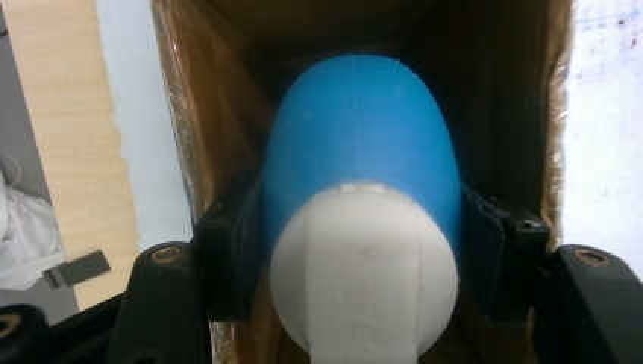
(1) Give the 3D distance separating point column 294, row 176 and point column 407, row 44. Roughly is fine.
Solution: roughly 17 centimeters
(2) Roughly how far is point column 5, row 223 from point column 498, row 31 in the actual scene? Roughly is fine.
Solution: Best guess: 133 centimeters.
(3) Depth check: which is nearer the camera, point column 473, row 90 or point column 294, row 176?
Solution: That would be point column 294, row 176.
(4) Estimate the real-world distance between point column 473, row 90 and point column 566, row 149. Roughly is fine.
Solution: Around 17 centimeters, point to point.
